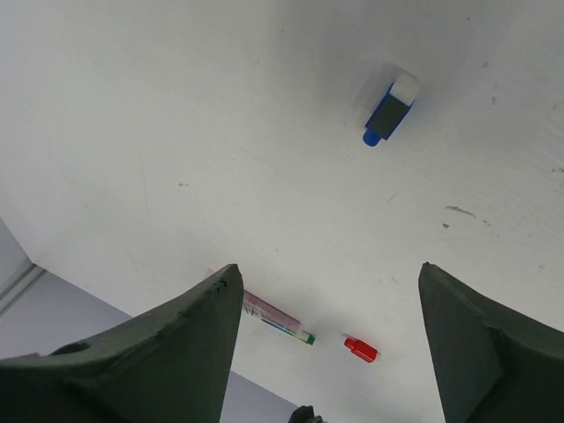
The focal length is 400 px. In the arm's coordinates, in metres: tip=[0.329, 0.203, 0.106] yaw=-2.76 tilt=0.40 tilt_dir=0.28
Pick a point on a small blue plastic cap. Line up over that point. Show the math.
Small blue plastic cap: at (372, 138)
Going straight down, the gripper lands at: (404, 134)
Gap right in the image ≈ -0.014 m
Gap up in the image ≈ 0.001 m
Image right, in the arm's axes = (cos(yaw), sin(yaw)) = (cos(-2.76), sin(-2.76)) = (-0.928, -0.372)
Image up, in the arm's axes = (-sin(yaw), cos(yaw)) = (0.372, -0.928)
Move = gap right × image right + gap up × image up = -0.014 × (-0.928, -0.372) + 0.001 × (0.372, -0.928) = (0.013, 0.004) m
New position = tip + move = (0.329, 0.203) + (0.013, 0.004) = (0.342, 0.207) m
Distance to move = √(0.013² + 0.004²) = 0.014 m
Lined up to begin with (within 0.02 m)? 0.014 < 0.02, so yes
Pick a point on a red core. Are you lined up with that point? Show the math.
Red core: at (361, 348)
Going straight down, the gripper lands at: (404, 134)
Gap right in the image ≈ -0.010 m
Gap up in the image ≈ -0.260 m
Image right, in the arm's axes = (cos(yaw), sin(yaw)) = (cos(-2.76), sin(-2.76)) = (-0.928, -0.372)
Image up, in the arm's axes = (-sin(yaw), cos(yaw)) = (0.372, -0.928)
Move = gap right × image right + gap up × image up = -0.010 × (-0.928, -0.372) + (-0.260) × (0.372, -0.928) = (-0.087, 0.245) m
New position = tip + move = (0.329, 0.203) + (-0.087, 0.245) = (0.242, 0.448) m
Distance to move = √((-0.087)² + 0.245²) = 0.260 m
Lined up (within 0.02 m)? 0.260 ≥ 0.02, so no
